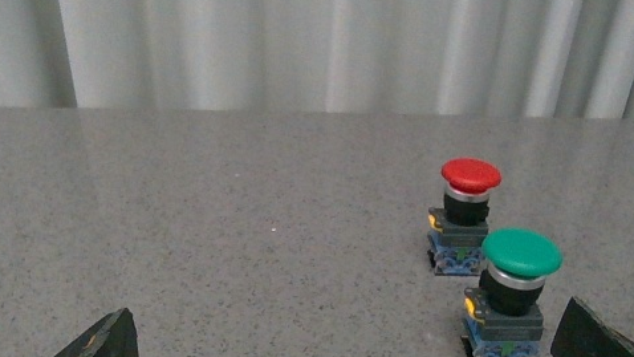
<question>In top-left-origin pixel coordinates, is the y of the green button near (521, 252) minus the y of the red button near (468, 175) positive or negative?</question>
<answer>positive</answer>
<question>Treating the picture as a map oriented with south at the top, which is further south: the green button near (521, 252) or the red button near (468, 175)?</question>
<answer>the red button</answer>
